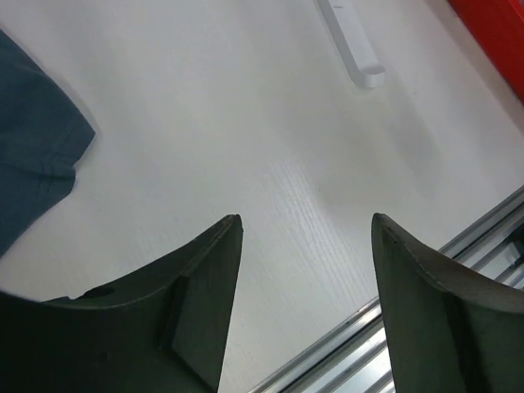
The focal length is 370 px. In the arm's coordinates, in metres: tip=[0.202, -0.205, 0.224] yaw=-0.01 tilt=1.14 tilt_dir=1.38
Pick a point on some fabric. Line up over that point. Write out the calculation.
Fabric: pixel (43, 133)
Spot straight below the gripper: (229, 247)
Error right in the picture ≈ -0.155 m
Error up in the picture ≈ 0.085 m
Picture right, in the arm's axes = (cos(yaw), sin(yaw)) = (cos(-0.01), sin(-0.01)) = (1.000, -0.010)
Picture up, in the arm's axes = (-sin(yaw), cos(yaw)) = (0.010, 1.000)
Move = error right × picture right + error up × picture up = -0.155 × (1.000, -0.010) + 0.085 × (0.010, 1.000) = (-0.154, 0.087) m
New position = tip + move = (0.202, -0.205) + (-0.154, 0.087) = (0.048, -0.118) m
Distance to move = √((-0.154)² + 0.087²) = 0.177 m
Lined up to begin with (within 0.02 m)? 0.177 ≥ 0.02, so no
